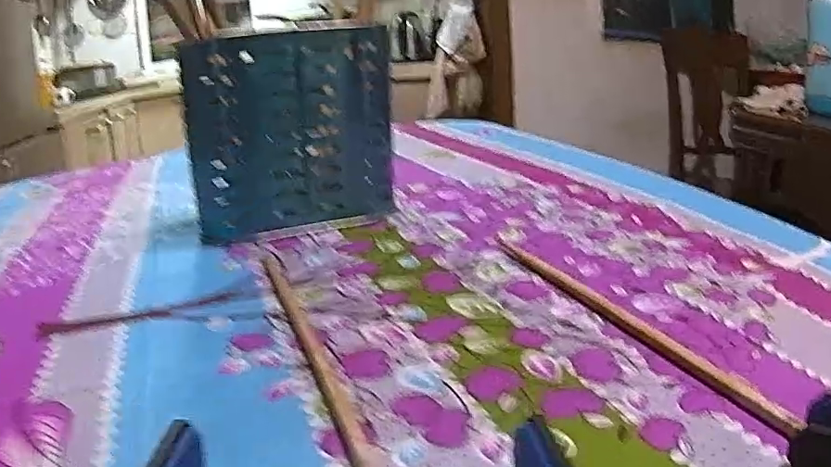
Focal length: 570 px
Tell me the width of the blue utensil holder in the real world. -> 13.6 centimeters
